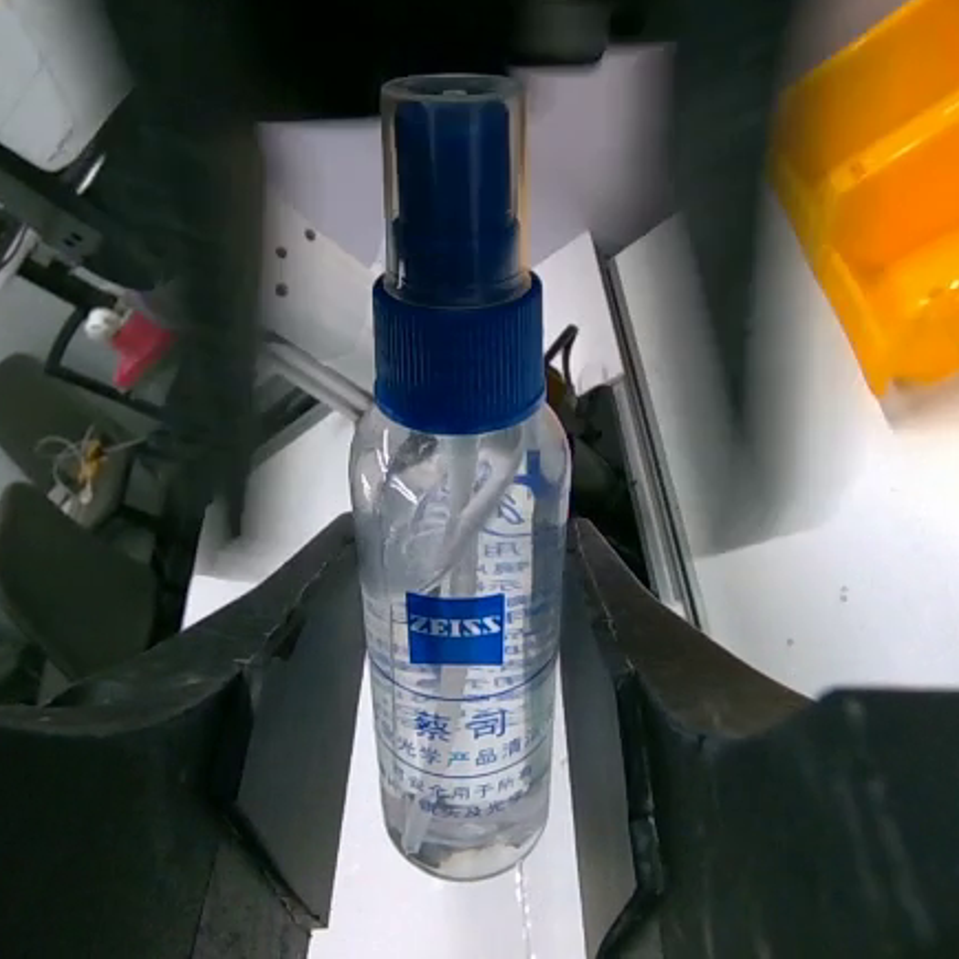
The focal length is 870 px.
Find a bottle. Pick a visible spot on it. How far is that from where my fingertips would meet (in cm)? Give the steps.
Where the fingertips would meet: pixel (463, 534), depth ≈ 14.9 cm
Bottle: pixel (461, 461), depth ≈ 11.0 cm
Ahead = object depth - fingertip depth = 11.0 - 14.9 = -3.9 cm
Right of the fingertips ≈ 0.1 cm
Down from the fingertips ≈ -1.4 cm
Straight-line distance = √(ahead² + right² + down²) = √((-3.9)² + 0.1² + (-1.4)²) = 4.1 cm
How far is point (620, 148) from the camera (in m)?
0.749
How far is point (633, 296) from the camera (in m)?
0.733
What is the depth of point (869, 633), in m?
0.457
